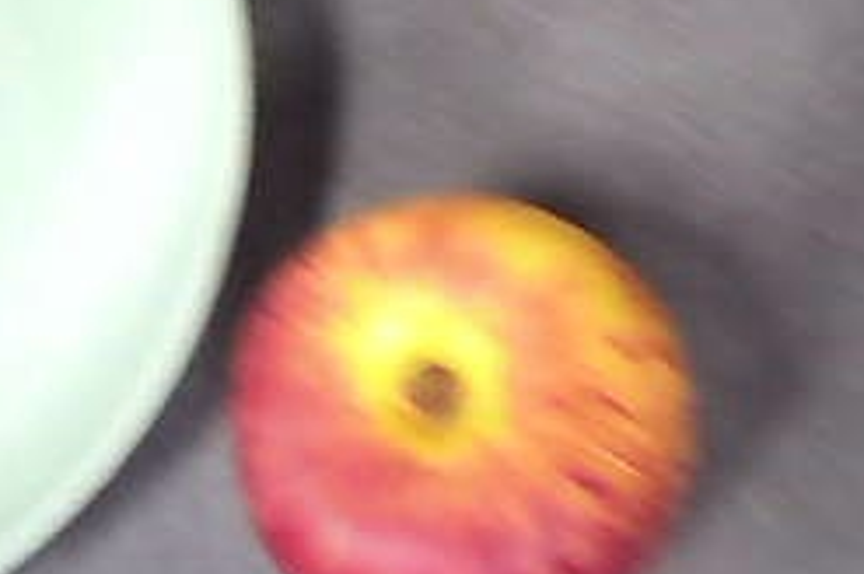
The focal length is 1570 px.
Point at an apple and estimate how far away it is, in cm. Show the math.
Location: (459, 383)
Edge pixels: (236, 421), (694, 421)
Span in the image = 694 − 236 = 458 px
True span ≈ 6.9 cm
Depth = focal length × true span / span in the image = 1570 × 6.9 / 458 = 23.7 cm
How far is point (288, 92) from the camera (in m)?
0.306
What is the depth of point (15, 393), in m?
0.295
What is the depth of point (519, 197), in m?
0.297
